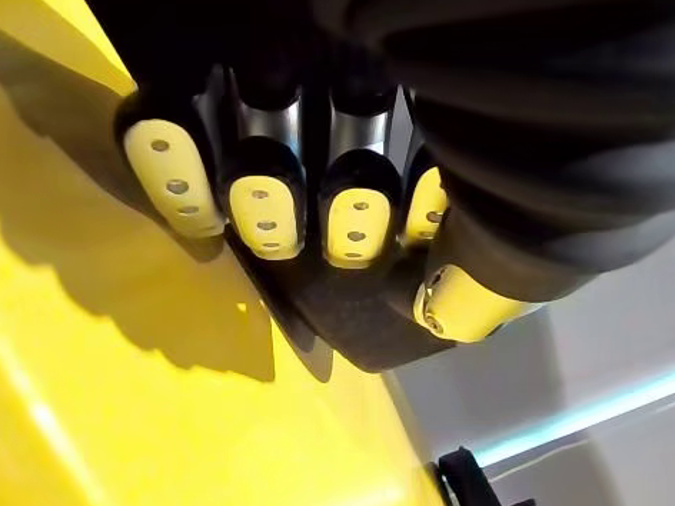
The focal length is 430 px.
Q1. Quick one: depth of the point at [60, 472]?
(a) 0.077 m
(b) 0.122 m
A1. (a) 0.077 m

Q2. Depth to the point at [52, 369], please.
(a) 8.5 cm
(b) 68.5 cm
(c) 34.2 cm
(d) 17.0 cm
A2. (a) 8.5 cm

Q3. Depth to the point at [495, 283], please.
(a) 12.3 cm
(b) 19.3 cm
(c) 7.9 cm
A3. (c) 7.9 cm

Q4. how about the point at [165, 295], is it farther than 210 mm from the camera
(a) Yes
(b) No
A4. (b) No

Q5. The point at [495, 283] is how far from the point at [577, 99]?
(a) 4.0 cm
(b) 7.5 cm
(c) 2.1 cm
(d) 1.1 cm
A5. (a) 4.0 cm

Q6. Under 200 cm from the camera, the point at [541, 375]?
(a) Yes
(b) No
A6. (a) Yes

